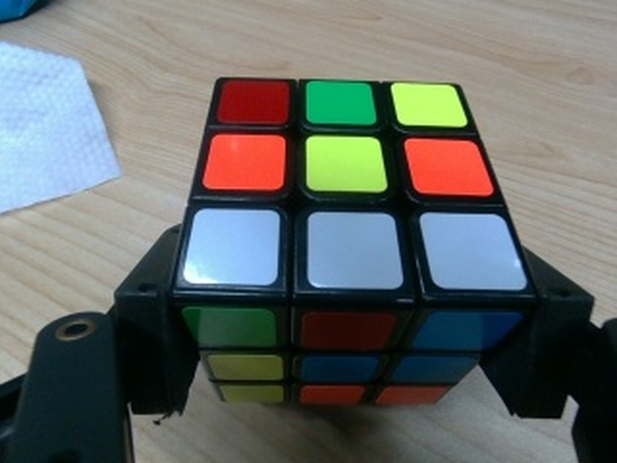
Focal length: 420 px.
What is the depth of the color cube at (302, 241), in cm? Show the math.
Physical size: about 5.8 cm
Opposite edges: (181, 239), (518, 246)
Size in pixels = sqrt((518 - 181)^2 + (246 - 239)^2) = 337 px
Depth = focal length * physical size / size in pixels = 420 * 5.8 / 337 = 7.2 cm
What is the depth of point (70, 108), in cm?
18.2
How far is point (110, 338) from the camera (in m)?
0.063
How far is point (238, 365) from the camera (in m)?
0.083
